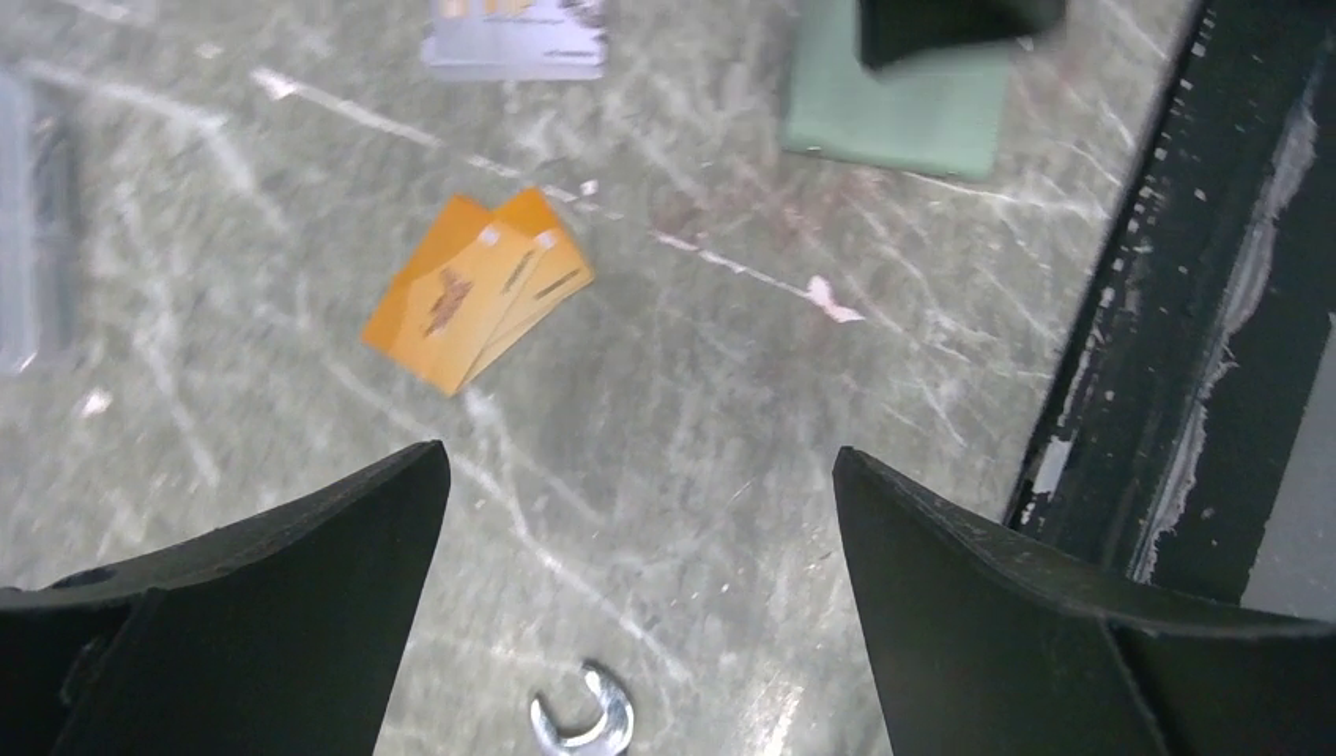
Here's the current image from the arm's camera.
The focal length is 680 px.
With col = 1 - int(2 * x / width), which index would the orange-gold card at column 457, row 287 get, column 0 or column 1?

column 1

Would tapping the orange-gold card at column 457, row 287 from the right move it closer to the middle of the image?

no

